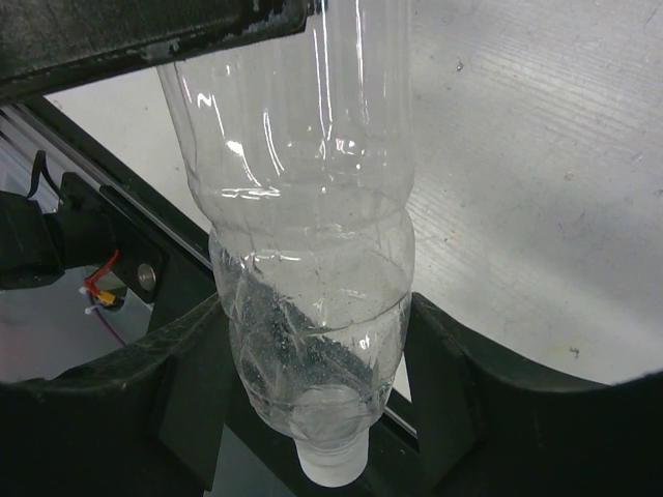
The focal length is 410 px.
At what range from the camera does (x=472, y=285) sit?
0.27 m

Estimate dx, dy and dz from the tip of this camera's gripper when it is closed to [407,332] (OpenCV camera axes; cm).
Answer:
(3.0, 1.1, -0.9)

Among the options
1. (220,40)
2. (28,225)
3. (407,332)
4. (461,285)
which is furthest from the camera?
(28,225)

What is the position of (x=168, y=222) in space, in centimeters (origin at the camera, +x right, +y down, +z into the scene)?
(-16.9, -2.6, 42.6)

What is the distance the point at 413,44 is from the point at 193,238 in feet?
0.89

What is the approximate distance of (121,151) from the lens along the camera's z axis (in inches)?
17.62

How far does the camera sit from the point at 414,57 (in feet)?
0.87

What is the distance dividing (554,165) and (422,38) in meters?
0.12

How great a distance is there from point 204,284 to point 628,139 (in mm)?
356

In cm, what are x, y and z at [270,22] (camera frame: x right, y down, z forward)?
(-1.1, -4.3, 7.8)

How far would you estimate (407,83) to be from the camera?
0.26 meters

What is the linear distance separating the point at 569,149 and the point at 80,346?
2.014 feet

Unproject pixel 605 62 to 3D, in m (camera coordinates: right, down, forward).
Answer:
(0.147, -0.098, 0.214)

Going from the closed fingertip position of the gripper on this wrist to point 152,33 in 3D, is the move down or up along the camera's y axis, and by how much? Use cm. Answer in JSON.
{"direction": "up", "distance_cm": 5.9}

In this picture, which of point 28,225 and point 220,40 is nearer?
point 220,40

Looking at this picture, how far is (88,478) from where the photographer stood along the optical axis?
5.9 cm

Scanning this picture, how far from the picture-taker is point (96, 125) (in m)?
0.46

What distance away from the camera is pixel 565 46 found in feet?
0.73

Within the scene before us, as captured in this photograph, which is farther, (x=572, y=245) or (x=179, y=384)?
(x=572, y=245)

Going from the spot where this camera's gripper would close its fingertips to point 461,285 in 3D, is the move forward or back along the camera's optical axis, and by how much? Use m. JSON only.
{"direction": "forward", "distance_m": 0.125}

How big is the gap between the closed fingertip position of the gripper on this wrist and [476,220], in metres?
0.15

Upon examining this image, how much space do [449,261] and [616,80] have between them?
0.14 meters

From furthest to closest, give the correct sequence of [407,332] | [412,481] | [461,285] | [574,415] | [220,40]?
1. [412,481]
2. [461,285]
3. [407,332]
4. [220,40]
5. [574,415]

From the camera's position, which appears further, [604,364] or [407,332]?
[604,364]

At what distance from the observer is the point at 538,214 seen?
0.24m

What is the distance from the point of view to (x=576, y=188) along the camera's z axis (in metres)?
0.23

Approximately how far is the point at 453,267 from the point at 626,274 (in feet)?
0.32
